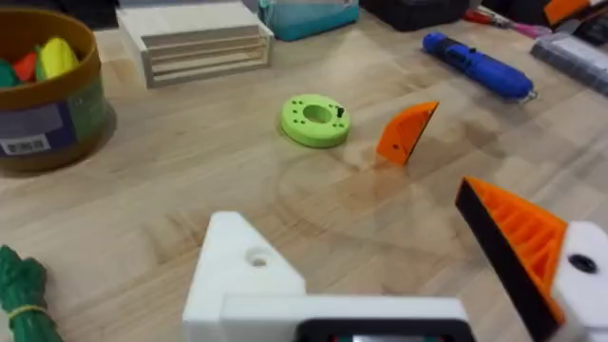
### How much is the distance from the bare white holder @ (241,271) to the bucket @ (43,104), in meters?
0.274 m

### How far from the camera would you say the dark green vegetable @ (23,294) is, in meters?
0.234 m

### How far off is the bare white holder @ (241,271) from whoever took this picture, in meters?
0.104 m

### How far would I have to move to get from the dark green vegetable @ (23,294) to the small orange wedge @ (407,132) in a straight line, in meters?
0.373 m

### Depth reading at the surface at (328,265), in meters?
0.315 m

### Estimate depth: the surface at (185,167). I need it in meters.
0.367 m

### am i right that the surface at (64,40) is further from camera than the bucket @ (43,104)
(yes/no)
Yes

